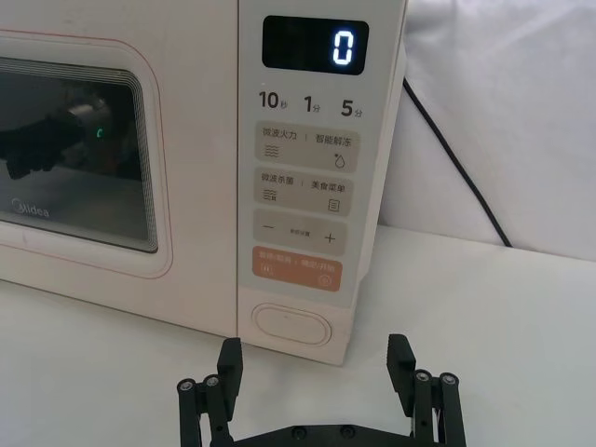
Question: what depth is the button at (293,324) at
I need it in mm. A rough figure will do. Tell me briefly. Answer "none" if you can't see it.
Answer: The depth is 251 millimetres.

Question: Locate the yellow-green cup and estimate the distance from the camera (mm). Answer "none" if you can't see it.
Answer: none

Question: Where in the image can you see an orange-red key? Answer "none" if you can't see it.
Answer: (296,268)

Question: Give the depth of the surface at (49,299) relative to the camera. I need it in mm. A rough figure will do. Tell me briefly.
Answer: It's about 319 millimetres away.

